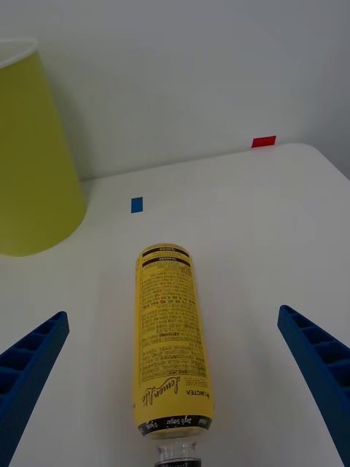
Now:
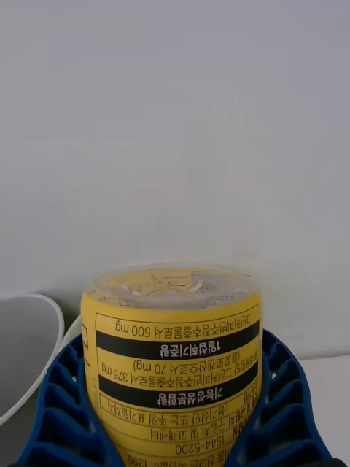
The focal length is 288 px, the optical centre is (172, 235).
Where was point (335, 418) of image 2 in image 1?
[169, 199]
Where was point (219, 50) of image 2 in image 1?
out of view
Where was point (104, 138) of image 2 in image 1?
out of view
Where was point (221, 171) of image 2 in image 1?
out of view
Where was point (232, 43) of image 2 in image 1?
out of view
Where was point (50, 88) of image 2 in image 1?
out of view
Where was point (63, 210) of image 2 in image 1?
out of view
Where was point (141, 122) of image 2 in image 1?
out of view
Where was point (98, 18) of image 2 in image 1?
out of view
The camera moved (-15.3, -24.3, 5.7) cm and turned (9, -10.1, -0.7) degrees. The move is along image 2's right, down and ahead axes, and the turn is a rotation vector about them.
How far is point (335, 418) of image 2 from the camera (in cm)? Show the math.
Match in image 1: (169, 199)
Lens distortion: too large to triangulate
Estimated depth ≈ 39.8 cm
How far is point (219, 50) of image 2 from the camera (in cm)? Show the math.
Match in image 1: out of view, so can't triangulate
Estimated depth ≈ 23.3 cm
